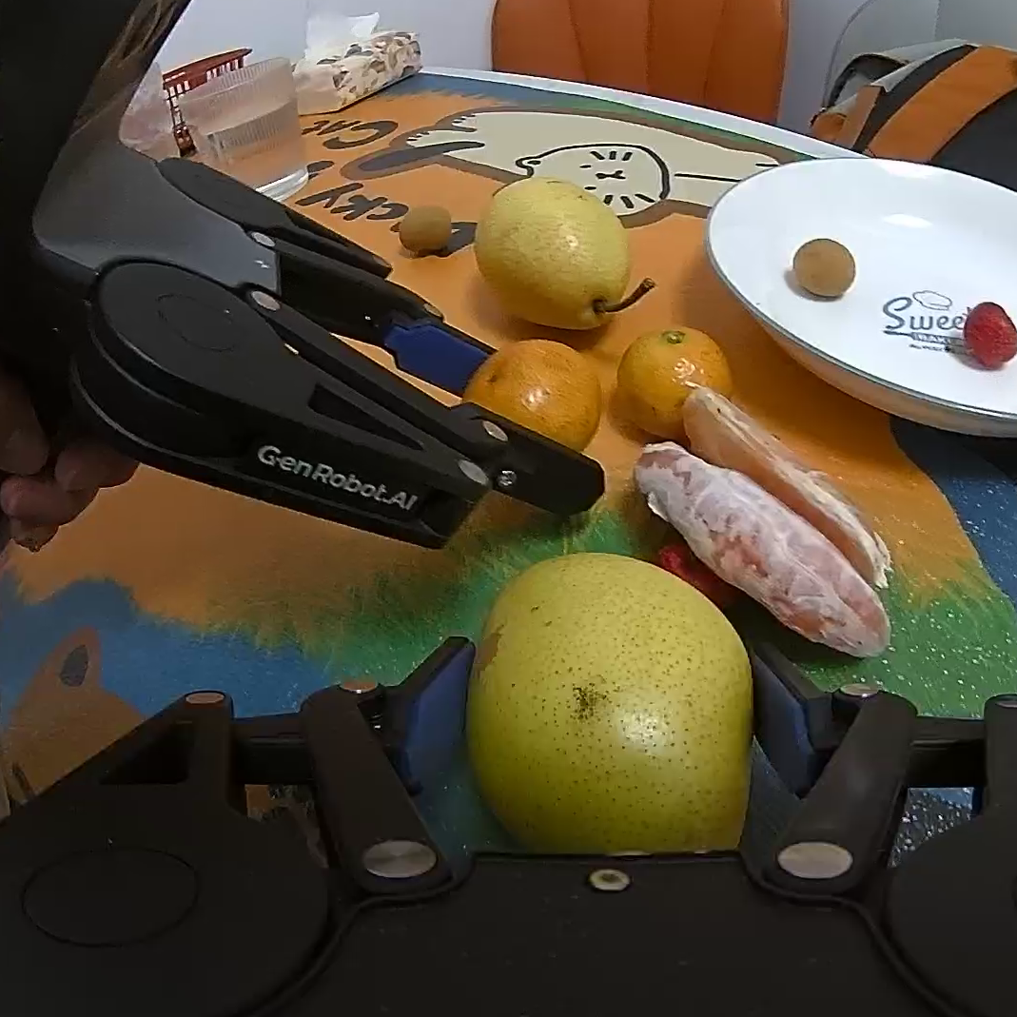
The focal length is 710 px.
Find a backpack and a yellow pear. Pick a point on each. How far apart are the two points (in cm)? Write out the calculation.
Backpack: pixel (987, 111), depth: about 54.9 cm
Yellow pear: pixel (612, 682), depth: about 11.4 cm
Difference across the image: about 54.0 cm
Depth difference = 54.9 - 11.4 = 43.5 cm
Total distance = sqrt(difference across the image^2 + depth difference^2) = sqrt(54.0^2 + 43.5^2) = 69.3 cm
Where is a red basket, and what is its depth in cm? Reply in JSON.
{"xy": [188, 77], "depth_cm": 57.4}
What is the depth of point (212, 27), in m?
0.69
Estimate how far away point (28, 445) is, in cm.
12.1
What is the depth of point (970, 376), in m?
0.26
